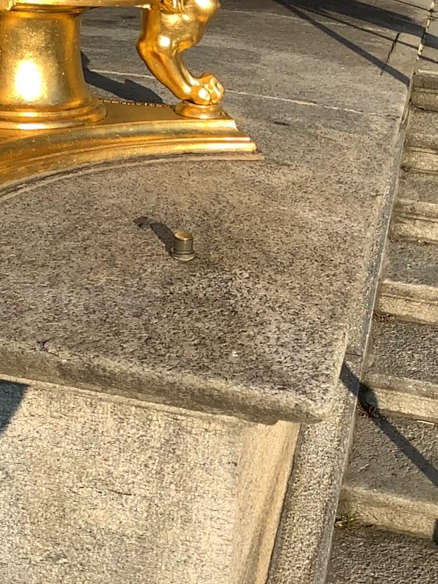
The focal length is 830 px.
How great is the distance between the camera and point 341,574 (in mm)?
1887

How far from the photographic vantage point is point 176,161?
1.66 m

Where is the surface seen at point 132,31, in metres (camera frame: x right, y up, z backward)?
(-0.28, 0.85, -2.74)

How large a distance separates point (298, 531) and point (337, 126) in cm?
96

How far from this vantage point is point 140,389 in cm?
101

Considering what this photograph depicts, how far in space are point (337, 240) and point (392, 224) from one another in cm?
133

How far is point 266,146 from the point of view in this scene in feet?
5.96

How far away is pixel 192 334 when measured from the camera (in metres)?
1.05

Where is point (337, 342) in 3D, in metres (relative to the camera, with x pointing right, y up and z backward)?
(0.15, -0.07, -1.08)

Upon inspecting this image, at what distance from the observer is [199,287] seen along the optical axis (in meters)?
1.16

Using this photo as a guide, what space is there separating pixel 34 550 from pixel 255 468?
37cm

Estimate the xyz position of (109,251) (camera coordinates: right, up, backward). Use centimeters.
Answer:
(-16, 6, -125)

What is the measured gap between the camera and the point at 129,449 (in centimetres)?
120

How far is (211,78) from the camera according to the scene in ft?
7.62

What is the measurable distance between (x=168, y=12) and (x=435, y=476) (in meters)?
1.25

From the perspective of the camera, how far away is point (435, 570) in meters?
1.91

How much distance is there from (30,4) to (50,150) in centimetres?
26
